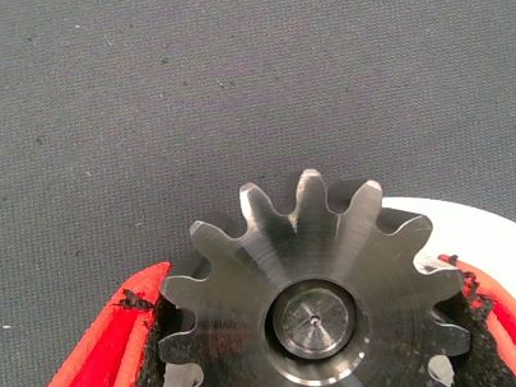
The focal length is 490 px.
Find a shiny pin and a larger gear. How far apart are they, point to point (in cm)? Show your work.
Shiny pin: pixel (317, 320), depth ≈ 7.6 cm
Larger gear: pixel (232, 323), depth ≈ 7.5 cm
Offset across the image ≈ 1.3 cm
Depth offset = 7.6 - 7.5 = 0.1 cm
Straight-line distance = √(offset across the image² + depth offset²) = √(1.3² + 0.1²) = 1.3 cm
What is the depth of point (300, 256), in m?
0.075
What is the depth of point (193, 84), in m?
0.119
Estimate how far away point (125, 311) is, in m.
0.076
